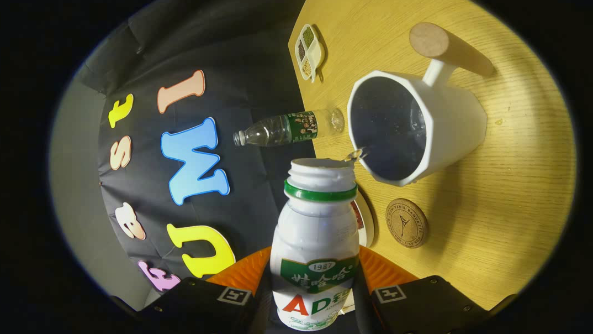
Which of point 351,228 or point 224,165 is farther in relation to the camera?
point 224,165

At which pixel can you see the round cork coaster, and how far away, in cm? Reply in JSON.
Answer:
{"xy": [406, 223], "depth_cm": 21.2}

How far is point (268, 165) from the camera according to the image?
2.130 ft

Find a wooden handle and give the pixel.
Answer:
(445, 48)

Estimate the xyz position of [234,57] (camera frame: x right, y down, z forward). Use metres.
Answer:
(-0.294, -0.561, 0.635)

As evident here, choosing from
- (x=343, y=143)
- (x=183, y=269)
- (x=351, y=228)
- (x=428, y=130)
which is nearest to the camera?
(x=428, y=130)

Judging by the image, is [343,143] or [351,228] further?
[343,143]

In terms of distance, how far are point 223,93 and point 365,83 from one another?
0.69 metres

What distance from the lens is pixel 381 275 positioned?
0.08 m

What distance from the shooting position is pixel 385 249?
0.28m

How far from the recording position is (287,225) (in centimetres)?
9.5

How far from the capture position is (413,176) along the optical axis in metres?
0.09

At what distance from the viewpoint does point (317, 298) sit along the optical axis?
0.09 m

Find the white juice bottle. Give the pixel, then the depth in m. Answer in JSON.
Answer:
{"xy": [316, 244], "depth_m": 0.087}

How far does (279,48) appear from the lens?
0.65 metres

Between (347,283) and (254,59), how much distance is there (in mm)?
864

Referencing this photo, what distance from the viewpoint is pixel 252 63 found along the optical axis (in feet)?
2.11

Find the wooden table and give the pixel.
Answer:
(509, 200)

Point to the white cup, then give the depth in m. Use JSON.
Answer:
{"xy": [415, 127], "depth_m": 0.140}

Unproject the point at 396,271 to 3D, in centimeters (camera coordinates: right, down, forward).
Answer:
(6.0, 7.4, 8.1)

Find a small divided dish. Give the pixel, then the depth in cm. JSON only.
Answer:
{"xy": [309, 51], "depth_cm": 36.6}

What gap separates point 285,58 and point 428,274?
90.6 centimetres

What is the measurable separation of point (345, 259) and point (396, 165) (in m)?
0.08
